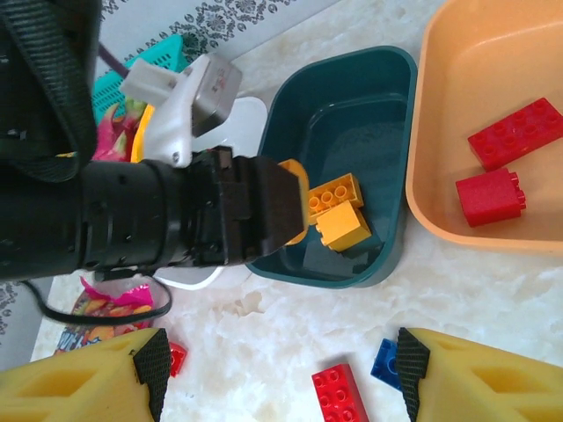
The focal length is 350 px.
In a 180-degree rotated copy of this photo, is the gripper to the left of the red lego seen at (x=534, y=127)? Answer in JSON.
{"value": "no"}
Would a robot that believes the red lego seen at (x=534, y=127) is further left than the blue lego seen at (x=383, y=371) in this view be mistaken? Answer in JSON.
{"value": "yes"}
